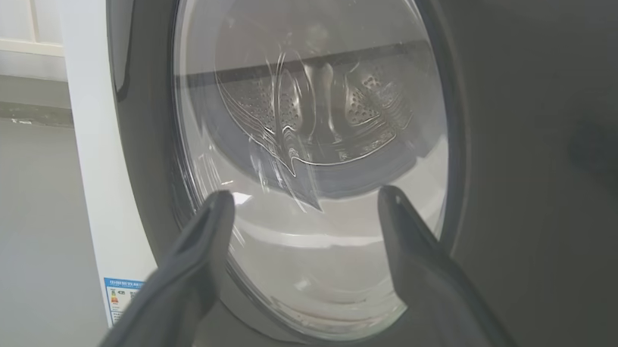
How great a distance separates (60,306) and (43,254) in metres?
0.162

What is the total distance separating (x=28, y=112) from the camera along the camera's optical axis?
4.071 feet

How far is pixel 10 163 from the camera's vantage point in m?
1.021

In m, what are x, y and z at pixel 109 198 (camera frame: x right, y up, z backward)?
(-0.255, -0.033, -0.482)

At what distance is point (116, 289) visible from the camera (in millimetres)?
556

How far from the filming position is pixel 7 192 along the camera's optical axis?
909mm

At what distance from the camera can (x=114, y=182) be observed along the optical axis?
1.544ft

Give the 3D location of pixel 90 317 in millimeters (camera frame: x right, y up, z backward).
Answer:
(-369, -244, -640)

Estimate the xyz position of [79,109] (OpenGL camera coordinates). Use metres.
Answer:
(-0.263, 0.073, -0.428)

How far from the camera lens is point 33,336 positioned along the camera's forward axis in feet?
1.952

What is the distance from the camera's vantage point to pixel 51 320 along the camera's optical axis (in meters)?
0.625

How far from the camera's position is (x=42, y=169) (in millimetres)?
1016

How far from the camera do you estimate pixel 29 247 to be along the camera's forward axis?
764 millimetres
